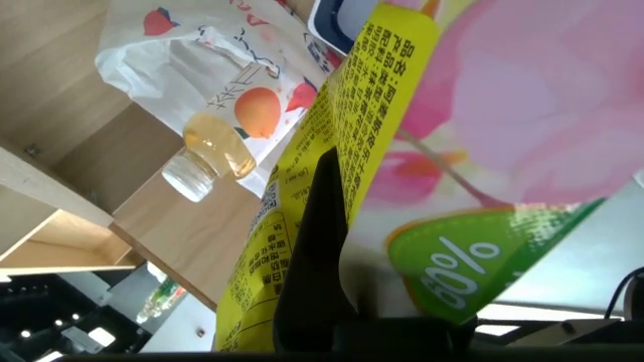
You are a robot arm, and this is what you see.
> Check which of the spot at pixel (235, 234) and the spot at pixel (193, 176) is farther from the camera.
That would be the spot at pixel (235, 234).
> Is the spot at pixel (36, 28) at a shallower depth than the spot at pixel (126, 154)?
yes
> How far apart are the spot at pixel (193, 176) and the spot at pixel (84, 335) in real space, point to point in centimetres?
606.3 cm or so.
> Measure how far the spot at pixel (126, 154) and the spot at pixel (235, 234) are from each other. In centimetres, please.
They're about 28.3 cm apart.
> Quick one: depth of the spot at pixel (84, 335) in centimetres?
Its depth is about 477.2 cm.
